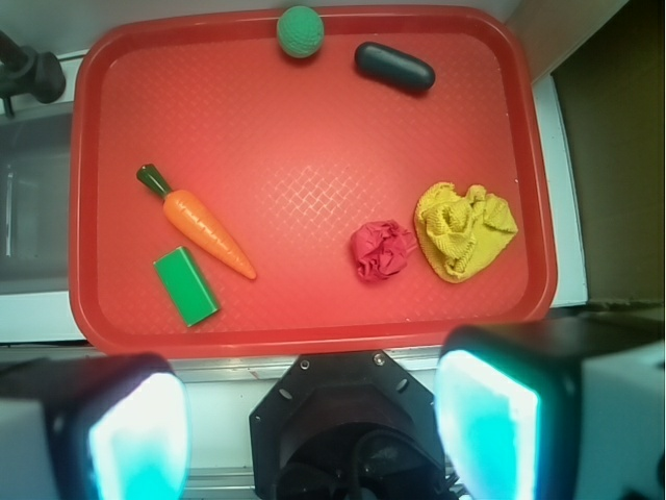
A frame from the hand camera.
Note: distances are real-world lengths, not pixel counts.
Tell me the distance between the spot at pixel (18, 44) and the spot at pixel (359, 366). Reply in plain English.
~454 millimetres
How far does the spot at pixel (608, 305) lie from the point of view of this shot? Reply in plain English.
Roughly 285 millimetres.
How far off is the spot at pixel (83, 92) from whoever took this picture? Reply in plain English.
Close to 297 millimetres.
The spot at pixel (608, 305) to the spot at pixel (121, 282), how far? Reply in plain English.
About 429 millimetres.
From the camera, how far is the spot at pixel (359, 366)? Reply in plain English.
Around 282 millimetres.
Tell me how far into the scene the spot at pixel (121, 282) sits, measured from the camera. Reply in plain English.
292 millimetres from the camera.
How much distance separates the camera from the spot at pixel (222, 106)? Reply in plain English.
About 303 millimetres.
